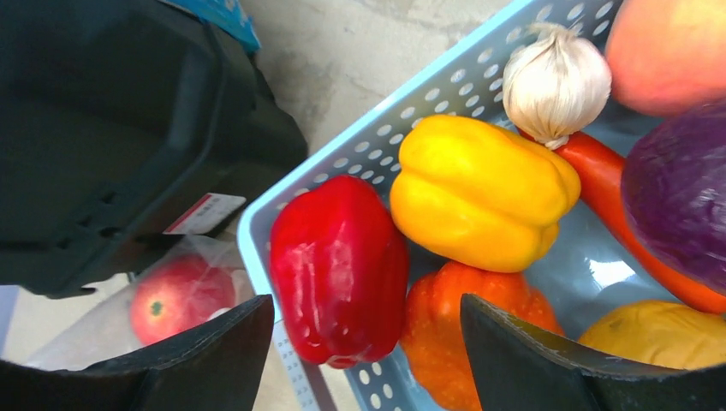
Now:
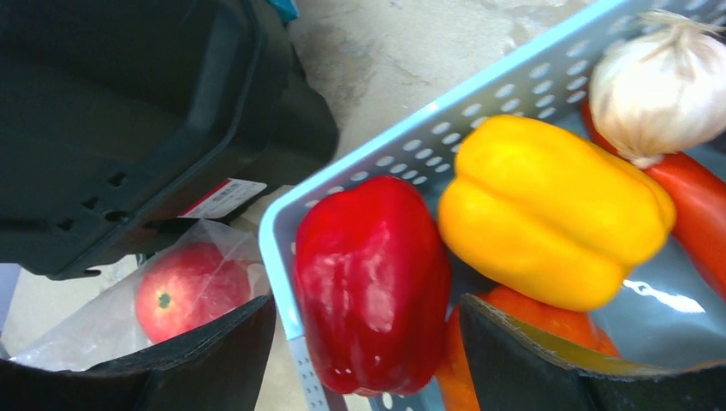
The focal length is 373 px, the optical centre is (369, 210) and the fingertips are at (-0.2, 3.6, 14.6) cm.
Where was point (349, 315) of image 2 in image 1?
[317, 294]
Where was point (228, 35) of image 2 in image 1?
[198, 66]
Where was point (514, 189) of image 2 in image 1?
[445, 174]
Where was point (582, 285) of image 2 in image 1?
[509, 248]
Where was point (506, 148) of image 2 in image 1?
[435, 140]
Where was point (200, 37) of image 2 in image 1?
[175, 70]
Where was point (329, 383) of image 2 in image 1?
[305, 355]
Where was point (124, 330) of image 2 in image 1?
[121, 337]
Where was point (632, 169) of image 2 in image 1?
[543, 150]
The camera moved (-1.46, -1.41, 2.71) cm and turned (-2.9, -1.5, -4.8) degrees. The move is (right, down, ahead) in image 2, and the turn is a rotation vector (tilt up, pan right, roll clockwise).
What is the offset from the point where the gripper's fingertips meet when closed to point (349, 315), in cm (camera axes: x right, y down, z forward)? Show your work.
In image 1: (317, 294)
Lens distortion: small
Corrected for the turn = (317, 294) rotated by (2.9, 1.5, 4.8) degrees = (321, 270)
Disparity in y = 270 − 315 = -45 px
Pixels from centre = 270 − 210 = 60 px
Depth = (focal length × move down − pixels from centre × move ahead) / disparity = (373 × (-1.41) − 60 × 2.71) / (-45) = (-525.93 − 162.6) / (-45) = -688.53 / (-45) = 15.3 cm
Right of the camera = (x − centre x) × depth / focal length = (349 − 369) × 15.3 / 373 = -0.8 cm
Down from the camera = (y − centre y) × depth / focal length = (315 − 210) × 15.3 / 373 = 4.3 cm
Offset = (right, down, depth) − fingertips = (-0.8, 4.3, 15.3) − (-0.2, 3.6, 14.6) = (-0.6, 0.7, 0.7) cm
Would closing now pinch that exact spot? yes
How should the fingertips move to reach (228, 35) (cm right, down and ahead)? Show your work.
In image 1: (198, 66)
Lens distortion: small
Corrected for the turn = (198, 66) rotated by (2.9, 1.5, 4.8) degrees = (220, 32)
Disparity in x = 220 − 228 = -8 px, too small to triangulate
Depth by eye ≈ 15.5 cm
Right of the camera = (x − centre x) × depth / focal length = (228 − 369) × 15.5 / 373 = -5.9 cm
Down from the camera = (y − centre y) × depth / focal length = (35 − 210) × 15.5 / 373 = -7.3 cm
Offset = (right, down, depth) − fingertips = (-5.9, -7.3, 15.5) − (-0.2, 3.6, 14.6) = (-5.7, -10.9, 0.9) cm
Would closing now pinch that exact spot? no
